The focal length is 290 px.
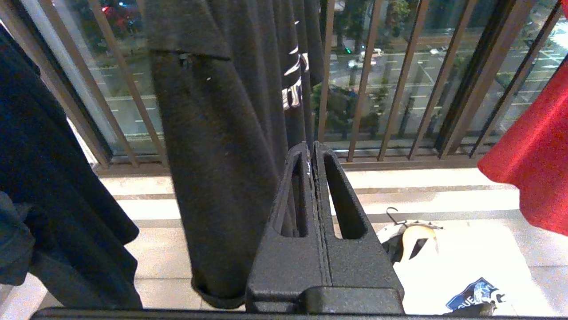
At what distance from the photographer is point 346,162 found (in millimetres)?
1226

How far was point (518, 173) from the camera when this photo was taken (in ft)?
2.02
